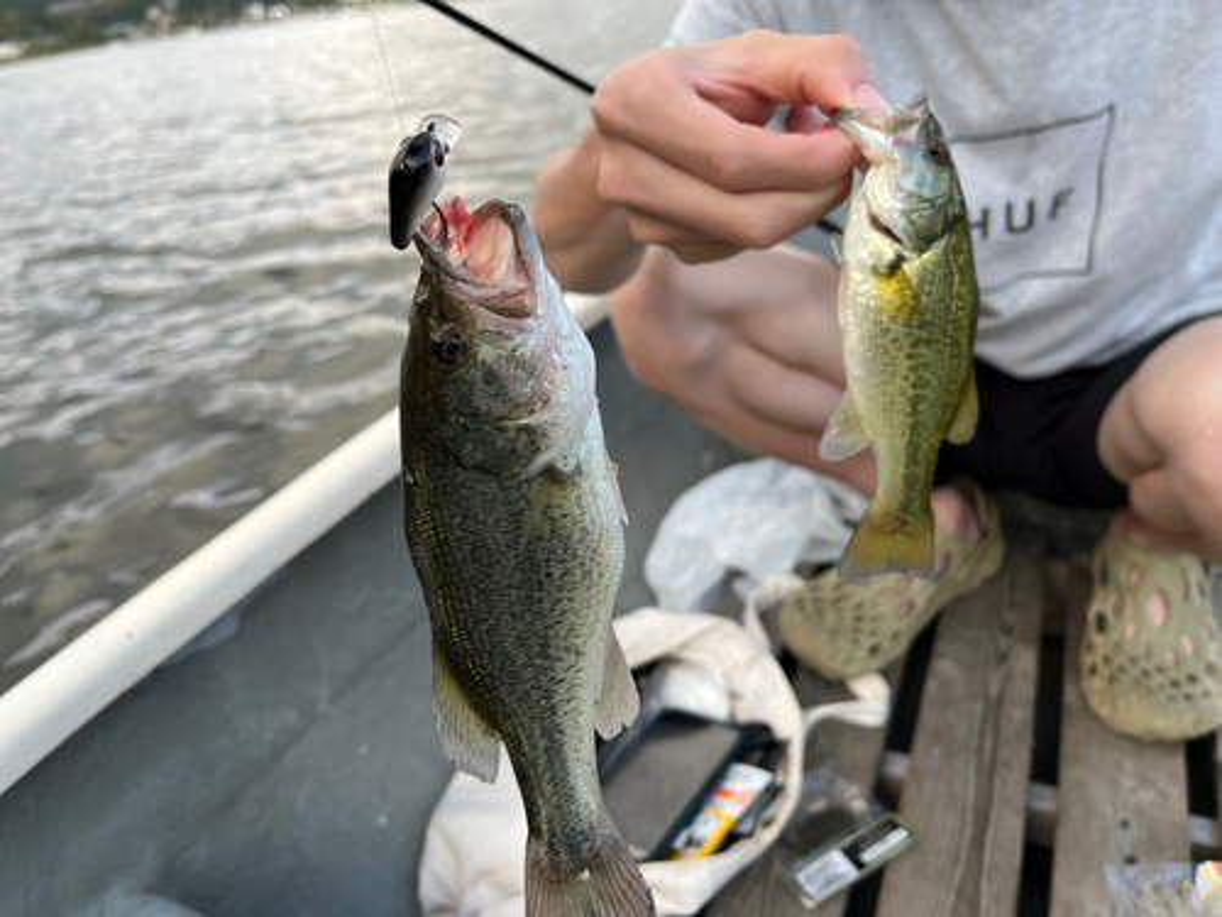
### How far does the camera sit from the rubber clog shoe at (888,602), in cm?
about 80.4 cm

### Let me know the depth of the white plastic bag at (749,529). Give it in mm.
about 951 mm

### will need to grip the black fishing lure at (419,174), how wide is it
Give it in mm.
about 19 mm

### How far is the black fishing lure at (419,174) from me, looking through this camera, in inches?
about 15.1 in

